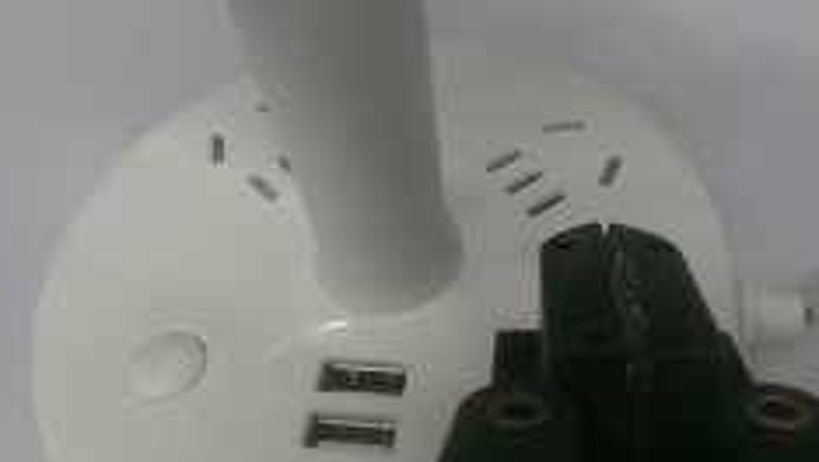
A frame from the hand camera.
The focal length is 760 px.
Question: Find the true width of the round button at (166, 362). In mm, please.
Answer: Just about 12 mm.

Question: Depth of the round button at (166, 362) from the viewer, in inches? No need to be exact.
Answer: The camera is 5 in from the round button at (166, 362).

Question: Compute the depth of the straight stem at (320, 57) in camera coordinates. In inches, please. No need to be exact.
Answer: I'd estimate 3 in.

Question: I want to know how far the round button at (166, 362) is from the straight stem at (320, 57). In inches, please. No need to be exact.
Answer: Estimated: 2 in.

